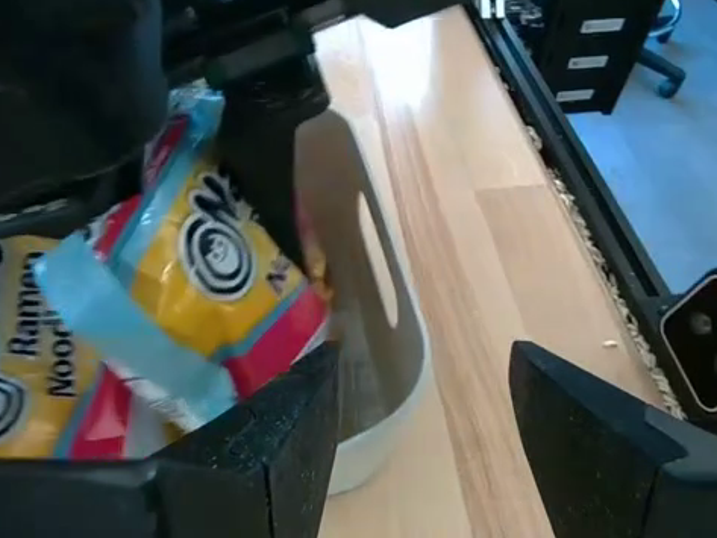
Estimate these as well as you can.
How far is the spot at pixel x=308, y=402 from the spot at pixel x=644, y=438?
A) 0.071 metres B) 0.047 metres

B

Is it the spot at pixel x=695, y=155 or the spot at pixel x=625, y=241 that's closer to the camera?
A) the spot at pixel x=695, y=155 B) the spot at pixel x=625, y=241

B

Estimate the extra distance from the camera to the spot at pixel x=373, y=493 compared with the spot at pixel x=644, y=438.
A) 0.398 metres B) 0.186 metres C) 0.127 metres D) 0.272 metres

C

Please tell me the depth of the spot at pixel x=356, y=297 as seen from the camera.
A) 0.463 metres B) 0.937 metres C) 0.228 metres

C

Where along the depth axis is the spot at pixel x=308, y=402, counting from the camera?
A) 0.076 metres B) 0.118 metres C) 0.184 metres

A

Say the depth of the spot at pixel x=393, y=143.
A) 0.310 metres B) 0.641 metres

A

